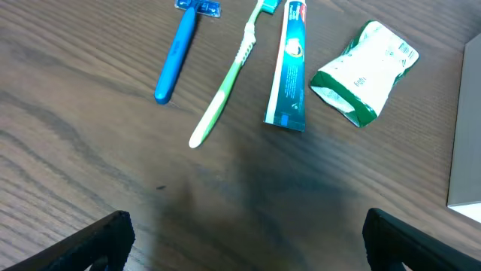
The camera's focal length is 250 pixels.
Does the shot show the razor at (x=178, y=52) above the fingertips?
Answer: Yes.
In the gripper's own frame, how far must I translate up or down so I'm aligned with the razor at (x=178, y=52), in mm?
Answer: Up 46 millimetres.
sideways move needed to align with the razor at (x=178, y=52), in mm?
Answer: Left 51 millimetres.
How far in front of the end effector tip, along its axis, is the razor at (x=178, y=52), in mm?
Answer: 137 millimetres.
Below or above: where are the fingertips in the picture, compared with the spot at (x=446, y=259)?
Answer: Above.
